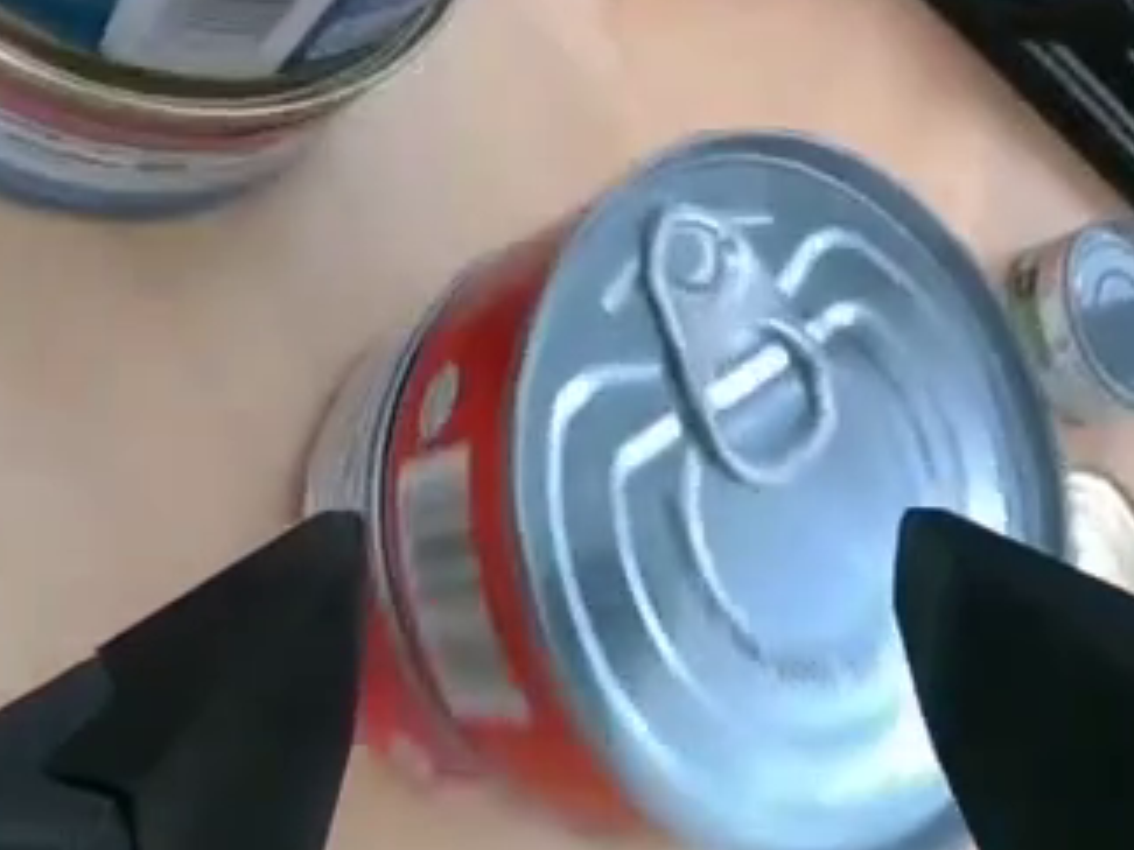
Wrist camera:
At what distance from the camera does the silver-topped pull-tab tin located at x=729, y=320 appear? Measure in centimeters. 12.4 centimeters
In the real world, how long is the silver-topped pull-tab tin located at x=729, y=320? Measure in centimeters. 3.1 centimeters
